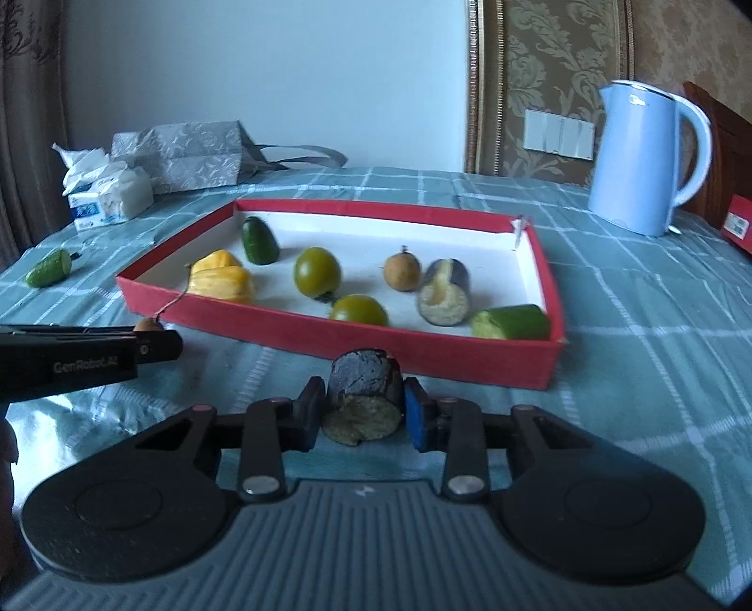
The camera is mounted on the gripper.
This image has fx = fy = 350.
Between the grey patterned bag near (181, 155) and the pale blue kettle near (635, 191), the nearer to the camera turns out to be the pale blue kettle.
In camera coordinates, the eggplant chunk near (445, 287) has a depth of 8.4 in.
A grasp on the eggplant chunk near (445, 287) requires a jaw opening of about 1.3 in.
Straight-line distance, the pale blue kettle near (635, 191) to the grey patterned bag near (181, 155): 29.6 in.
